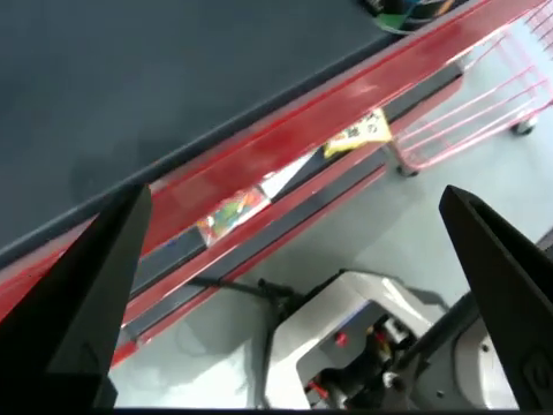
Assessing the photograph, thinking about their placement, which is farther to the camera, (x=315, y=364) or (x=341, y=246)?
(x=341, y=246)

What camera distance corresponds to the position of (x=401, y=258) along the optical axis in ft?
4.160

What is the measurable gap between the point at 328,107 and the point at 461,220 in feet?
0.424

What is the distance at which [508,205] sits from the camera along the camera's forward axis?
1.388m

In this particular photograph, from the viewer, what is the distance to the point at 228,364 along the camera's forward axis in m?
1.082

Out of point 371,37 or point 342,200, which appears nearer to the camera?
point 371,37

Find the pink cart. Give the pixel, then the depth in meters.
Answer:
[501,69], 1.484 meters

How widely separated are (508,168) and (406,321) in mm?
812

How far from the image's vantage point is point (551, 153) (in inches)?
58.07

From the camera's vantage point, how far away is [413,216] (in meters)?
1.302

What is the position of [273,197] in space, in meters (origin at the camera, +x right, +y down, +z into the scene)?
(-0.006, -0.015, 0.625)

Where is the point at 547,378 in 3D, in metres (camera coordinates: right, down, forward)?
(0.058, 0.037, 0.081)

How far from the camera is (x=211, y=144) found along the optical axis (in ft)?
0.650

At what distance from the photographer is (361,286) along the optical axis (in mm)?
970

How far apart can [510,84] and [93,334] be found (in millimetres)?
1767

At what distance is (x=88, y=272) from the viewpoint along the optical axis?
0.287ft

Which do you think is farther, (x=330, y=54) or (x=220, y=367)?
(x=220, y=367)

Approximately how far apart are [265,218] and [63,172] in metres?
0.458
